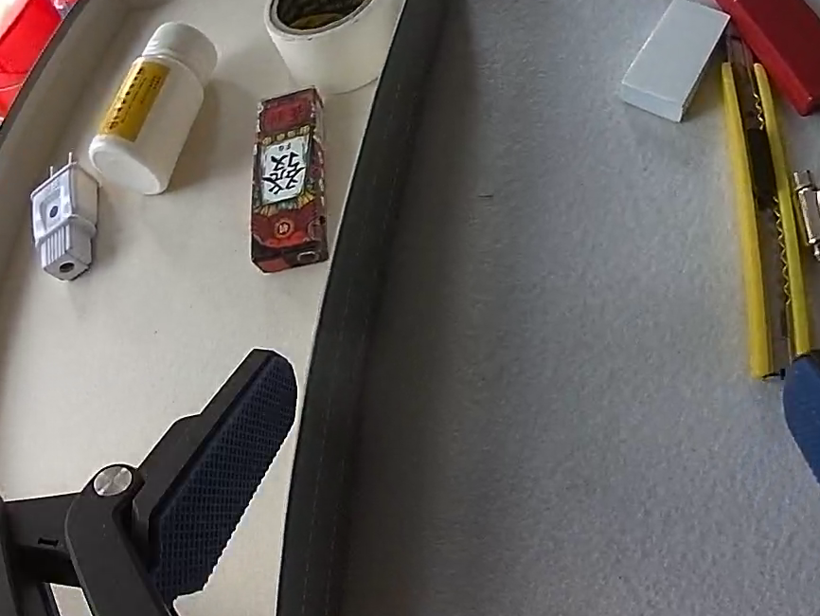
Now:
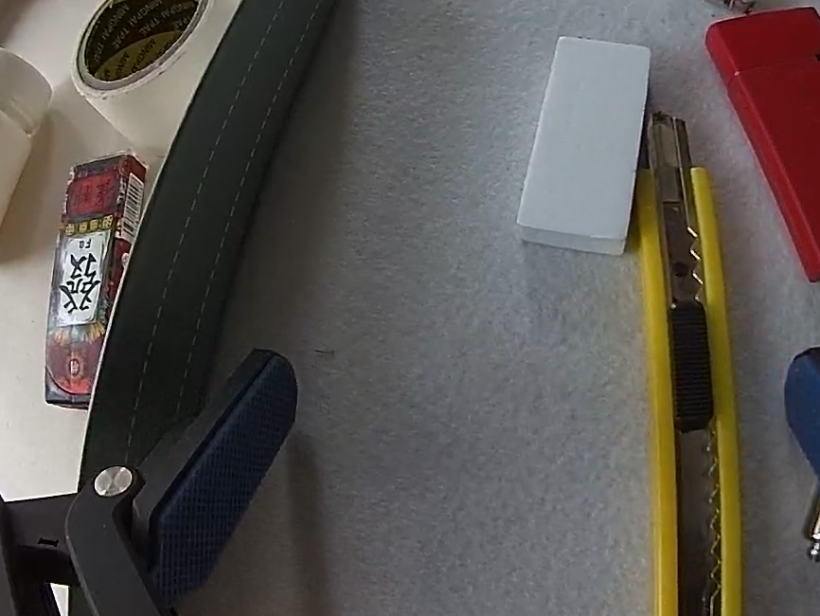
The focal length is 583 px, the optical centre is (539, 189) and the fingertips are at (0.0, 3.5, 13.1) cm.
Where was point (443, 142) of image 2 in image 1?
[546, 68]
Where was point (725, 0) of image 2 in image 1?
out of view
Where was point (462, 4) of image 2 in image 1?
out of view
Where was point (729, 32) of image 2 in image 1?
out of view
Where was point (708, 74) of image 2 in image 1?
[716, 5]
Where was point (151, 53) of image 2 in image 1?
[331, 17]
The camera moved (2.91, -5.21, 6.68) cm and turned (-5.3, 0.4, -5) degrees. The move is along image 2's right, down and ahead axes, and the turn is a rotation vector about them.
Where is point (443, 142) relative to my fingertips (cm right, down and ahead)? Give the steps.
Match in image 1: (546, 68)
Lens distortion: small
With the camera's turn undone = (546, 68) rotated by (5.3, -0.4, 5) degrees = (555, 11)
Shift in y = 11 - 142 = -131 px
Pixels from centre = 11 - 189 = -178 px
Depth = (focal length · move down - pixels from centre · move ahead) / shift = (583 · (-5.21) - (-178) · 6.68) / (-131) = (-3037.43 - (-1189.04)) / (-131) = -1848.39 / (-131) = 14.1 cm
Right of the camera = (x - centre x) · depth / focal length = (443 - 539) · 14.1 / 583 = -2.3 cm
Down from the camera = (y - centre y) · depth / focal length = (142 - 189) · 14.1 / 583 = -1.1 cm
From the fingertips = (right, down, depth) - fingertips = (-2.3, -1.1, 14.1) - (0.0, 3.5, 13.1) = (-2.3, -4.6, 1.0) cm
If I closed now, would that point be between the fingertips? no
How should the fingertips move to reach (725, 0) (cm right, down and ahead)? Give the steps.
Match in image 1: out of view, so can't triangulate
Estimated depth ≈ 14.4 cm
Right of the camera ≈ 5.0 cm
Down from the camera ≈ -5.0 cm
From the fingertips = (right, down, depth) - fingertips = (5.0, -5.0, 14.4) - (0.0, 3.5, 13.1) = (5.0, -8.5, 1.3) cm
If I closed now, would that point be between the fingertips? no
